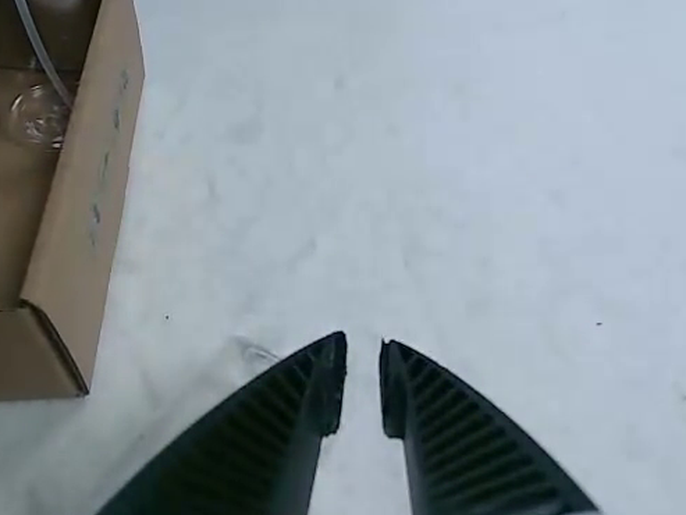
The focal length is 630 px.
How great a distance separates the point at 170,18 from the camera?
292mm

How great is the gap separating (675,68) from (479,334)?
0.184 meters

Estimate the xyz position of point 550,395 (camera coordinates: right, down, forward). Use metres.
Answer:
(0.070, 0.047, 0.208)

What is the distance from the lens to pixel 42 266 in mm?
163

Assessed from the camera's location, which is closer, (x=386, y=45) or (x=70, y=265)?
(x=70, y=265)

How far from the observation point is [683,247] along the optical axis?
241mm

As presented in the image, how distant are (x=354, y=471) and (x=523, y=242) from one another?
0.108m

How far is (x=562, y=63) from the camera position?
29.3 centimetres

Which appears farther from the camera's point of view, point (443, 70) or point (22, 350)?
point (443, 70)

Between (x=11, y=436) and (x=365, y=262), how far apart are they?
0.121m

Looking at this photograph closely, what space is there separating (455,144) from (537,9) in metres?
0.107

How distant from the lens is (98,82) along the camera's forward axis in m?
0.203

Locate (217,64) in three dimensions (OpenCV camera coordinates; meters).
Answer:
(-0.054, -0.084, 0.278)

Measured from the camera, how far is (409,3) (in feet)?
1.012

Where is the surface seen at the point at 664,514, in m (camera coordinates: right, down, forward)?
(0.100, 0.080, 0.189)

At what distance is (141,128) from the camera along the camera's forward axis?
0.257m

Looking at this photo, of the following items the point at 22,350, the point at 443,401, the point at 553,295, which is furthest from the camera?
the point at 553,295

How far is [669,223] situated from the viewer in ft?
0.808

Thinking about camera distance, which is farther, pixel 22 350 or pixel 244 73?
pixel 244 73

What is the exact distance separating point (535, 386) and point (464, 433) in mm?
115

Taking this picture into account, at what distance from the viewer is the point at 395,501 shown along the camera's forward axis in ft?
0.612

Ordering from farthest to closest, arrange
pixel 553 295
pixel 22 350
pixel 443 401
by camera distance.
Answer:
pixel 553 295
pixel 22 350
pixel 443 401

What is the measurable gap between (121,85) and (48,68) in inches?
1.73
